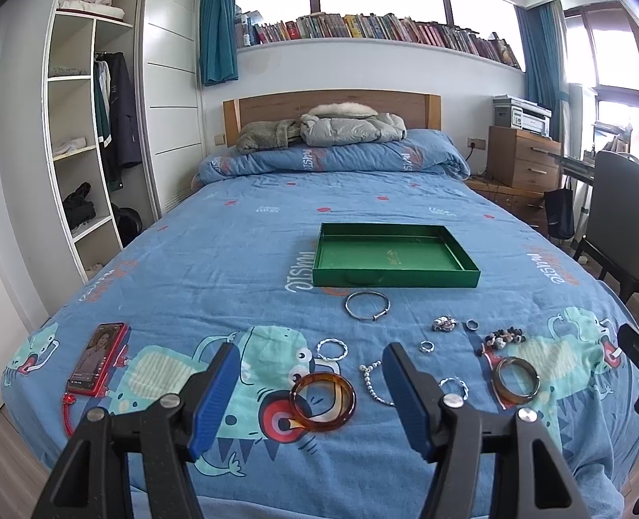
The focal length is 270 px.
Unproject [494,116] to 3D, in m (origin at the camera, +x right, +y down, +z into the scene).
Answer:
(1.394, -1.161, 1.632)

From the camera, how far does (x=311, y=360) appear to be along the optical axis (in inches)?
13.11

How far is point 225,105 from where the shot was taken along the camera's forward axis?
1.71m

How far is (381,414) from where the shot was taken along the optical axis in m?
0.26

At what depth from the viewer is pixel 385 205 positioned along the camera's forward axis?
0.87 m

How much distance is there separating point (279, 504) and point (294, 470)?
0.04 metres

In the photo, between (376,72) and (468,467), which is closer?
(468,467)

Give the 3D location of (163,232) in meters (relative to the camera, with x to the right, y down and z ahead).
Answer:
(-0.509, -0.093, 0.789)

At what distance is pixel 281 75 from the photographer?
65.08 inches

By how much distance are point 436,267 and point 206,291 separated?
17.41 inches

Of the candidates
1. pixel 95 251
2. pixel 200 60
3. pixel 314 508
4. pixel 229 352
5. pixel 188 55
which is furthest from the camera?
pixel 200 60

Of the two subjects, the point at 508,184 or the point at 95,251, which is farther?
the point at 508,184

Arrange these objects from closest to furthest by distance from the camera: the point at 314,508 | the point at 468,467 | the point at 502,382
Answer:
the point at 468,467 < the point at 314,508 < the point at 502,382

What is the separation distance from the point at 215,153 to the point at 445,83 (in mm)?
1717

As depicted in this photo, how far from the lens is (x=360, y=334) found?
1.199 feet

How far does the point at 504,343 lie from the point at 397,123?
4.873 feet

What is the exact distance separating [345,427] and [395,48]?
7.194 feet

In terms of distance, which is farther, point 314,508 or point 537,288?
point 537,288

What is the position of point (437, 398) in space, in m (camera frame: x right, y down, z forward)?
(0.038, 0.044, 0.074)

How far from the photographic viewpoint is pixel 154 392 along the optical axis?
0.924 ft

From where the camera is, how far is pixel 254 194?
1062 mm

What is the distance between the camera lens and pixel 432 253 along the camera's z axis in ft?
1.85

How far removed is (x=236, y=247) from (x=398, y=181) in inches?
35.53
